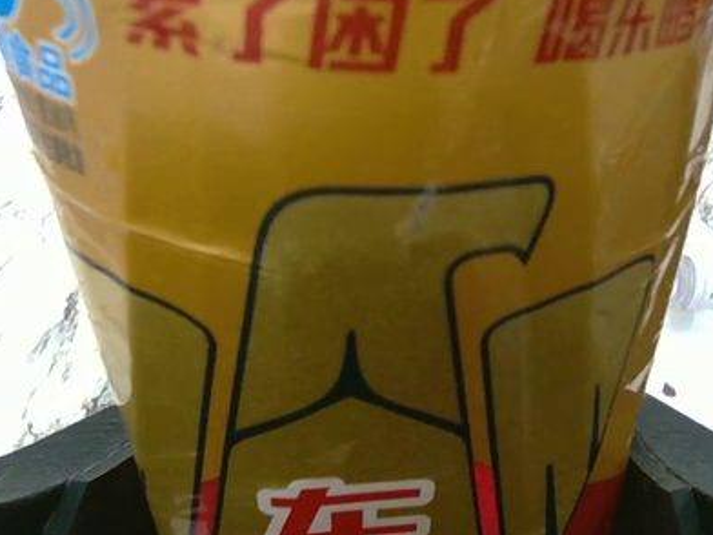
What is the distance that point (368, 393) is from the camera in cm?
6.5

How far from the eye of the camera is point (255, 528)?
0.044 meters

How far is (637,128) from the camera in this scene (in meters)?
0.058

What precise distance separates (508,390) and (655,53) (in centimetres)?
3.3

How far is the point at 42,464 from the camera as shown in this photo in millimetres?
82

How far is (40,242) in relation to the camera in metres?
0.484

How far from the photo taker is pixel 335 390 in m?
0.065

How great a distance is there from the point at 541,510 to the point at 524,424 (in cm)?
3.6

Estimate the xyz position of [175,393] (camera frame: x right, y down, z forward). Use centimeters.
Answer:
(-1.7, 1.2, 6.9)

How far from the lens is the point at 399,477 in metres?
0.074

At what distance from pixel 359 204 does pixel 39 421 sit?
0.424m

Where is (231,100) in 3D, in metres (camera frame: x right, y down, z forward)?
(-0.009, -0.012, 0.054)

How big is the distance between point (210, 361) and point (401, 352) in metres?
0.017

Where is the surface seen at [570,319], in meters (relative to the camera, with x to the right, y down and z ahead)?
(0.020, 0.005, 0.065)

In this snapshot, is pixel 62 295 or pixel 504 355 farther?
pixel 62 295

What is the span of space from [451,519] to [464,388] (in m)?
0.033

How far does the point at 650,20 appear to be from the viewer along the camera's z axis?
0.054 meters

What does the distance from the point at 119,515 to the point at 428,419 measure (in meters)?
0.036

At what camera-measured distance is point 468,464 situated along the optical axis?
69mm

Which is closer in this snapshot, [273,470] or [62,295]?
[273,470]
